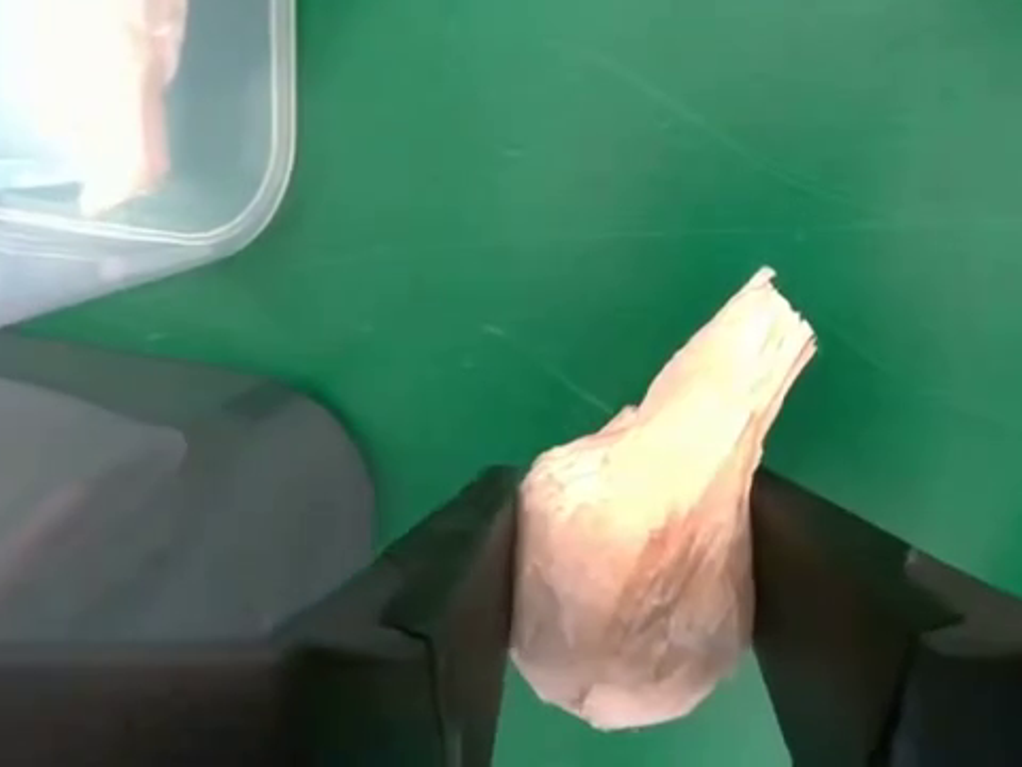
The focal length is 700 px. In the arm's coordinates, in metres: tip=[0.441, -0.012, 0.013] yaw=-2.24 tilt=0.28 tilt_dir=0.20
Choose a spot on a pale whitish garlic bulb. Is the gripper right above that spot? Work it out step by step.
Pale whitish garlic bulb: at (633, 618)
Where the gripper would land: (609, 501)
Error right in the image ≈ 0.006 m
Error up in the image ≈ -0.007 m
Image right, in the arm's axes = (cos(yaw), sin(yaw)) = (cos(-2.24), sin(-2.24)) = (-0.620, -0.784)
Image up, in the arm's axes = (-sin(yaw), cos(yaw)) = (0.784, -0.620)
Move = error right × image right + error up × image up = 0.006 × (-0.620, -0.784) + (-0.007) × (0.784, -0.620) = (-0.009, 0.000) m
Goal = tip + move = (0.441, -0.012) + (-0.009, 0.000) = (0.432, -0.012) m
Length of the move = √((-0.009)² + 0.000²) = 0.009 m
Lined up (within 0.02 m)? 0.009 < 0.02, so yes
